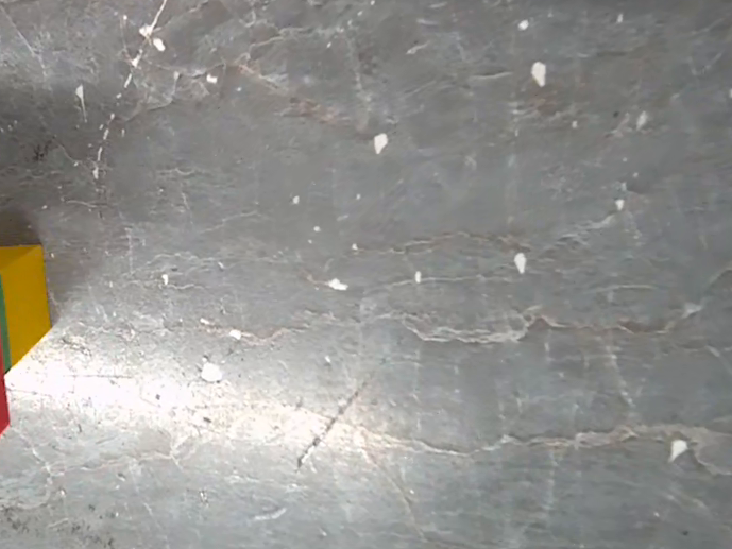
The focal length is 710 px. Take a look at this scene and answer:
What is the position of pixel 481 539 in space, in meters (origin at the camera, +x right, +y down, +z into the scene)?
(0.038, 0.090, 0.285)

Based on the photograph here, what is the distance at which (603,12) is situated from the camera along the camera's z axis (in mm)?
244

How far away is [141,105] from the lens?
238 millimetres

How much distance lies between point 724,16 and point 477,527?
17.4cm

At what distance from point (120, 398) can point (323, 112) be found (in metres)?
0.125

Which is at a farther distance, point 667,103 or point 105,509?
point 105,509

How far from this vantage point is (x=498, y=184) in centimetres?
25.4

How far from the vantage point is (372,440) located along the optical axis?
0.896 ft

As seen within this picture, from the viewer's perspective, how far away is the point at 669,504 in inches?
11.23

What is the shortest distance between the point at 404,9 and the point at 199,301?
11.5 centimetres

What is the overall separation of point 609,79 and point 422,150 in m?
0.058

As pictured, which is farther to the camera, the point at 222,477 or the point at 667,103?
the point at 222,477

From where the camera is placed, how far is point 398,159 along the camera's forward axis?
0.249m

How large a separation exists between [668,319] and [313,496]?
0.132 meters

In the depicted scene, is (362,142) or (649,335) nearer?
(362,142)

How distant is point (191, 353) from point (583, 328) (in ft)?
0.439

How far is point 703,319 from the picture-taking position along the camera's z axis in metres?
0.270

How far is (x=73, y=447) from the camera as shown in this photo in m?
0.266

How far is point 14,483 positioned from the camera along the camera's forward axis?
26.8cm

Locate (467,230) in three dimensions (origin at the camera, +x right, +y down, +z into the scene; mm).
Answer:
(30, -14, 257)

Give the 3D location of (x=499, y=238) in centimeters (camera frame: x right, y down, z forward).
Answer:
(4.0, -1.1, 25.9)
